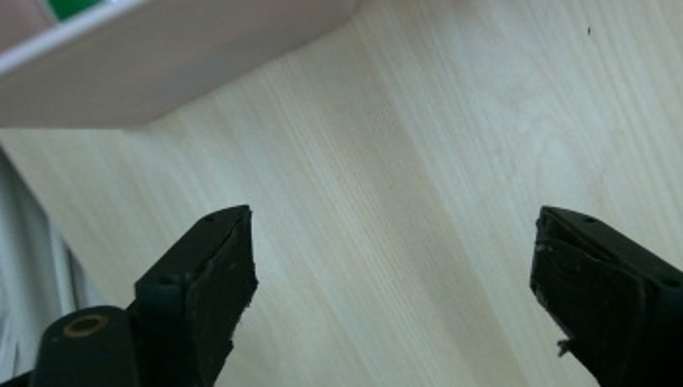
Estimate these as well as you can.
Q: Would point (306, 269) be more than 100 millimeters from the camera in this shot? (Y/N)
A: Y
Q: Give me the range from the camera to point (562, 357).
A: About 242 millimeters from the camera.
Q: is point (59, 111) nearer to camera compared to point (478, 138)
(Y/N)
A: Y
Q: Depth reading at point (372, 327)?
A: That's 238 millimeters.
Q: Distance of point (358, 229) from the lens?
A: That's 230 millimeters.
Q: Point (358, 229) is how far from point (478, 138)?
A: Close to 81 millimeters.
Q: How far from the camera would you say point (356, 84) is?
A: Looks like 220 millimeters.
